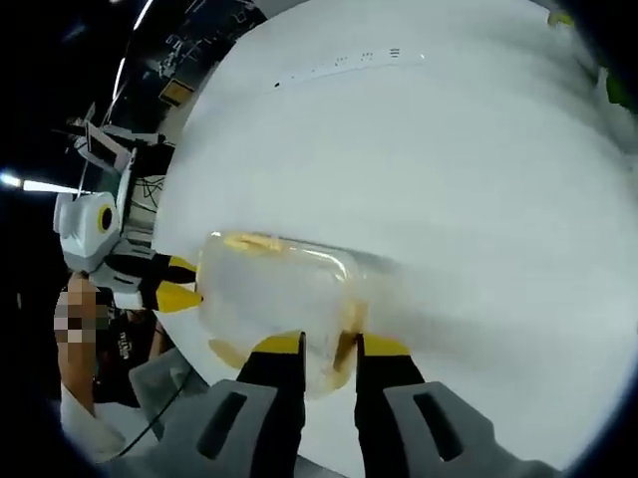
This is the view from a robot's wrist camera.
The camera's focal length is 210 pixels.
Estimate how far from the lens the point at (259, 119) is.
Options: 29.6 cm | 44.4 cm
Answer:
29.6 cm
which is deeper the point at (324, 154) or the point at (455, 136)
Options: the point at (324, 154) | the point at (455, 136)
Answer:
the point at (324, 154)
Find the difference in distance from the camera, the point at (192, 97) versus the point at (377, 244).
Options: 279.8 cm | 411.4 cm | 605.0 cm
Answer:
279.8 cm
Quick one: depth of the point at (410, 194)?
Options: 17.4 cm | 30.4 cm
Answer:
17.4 cm
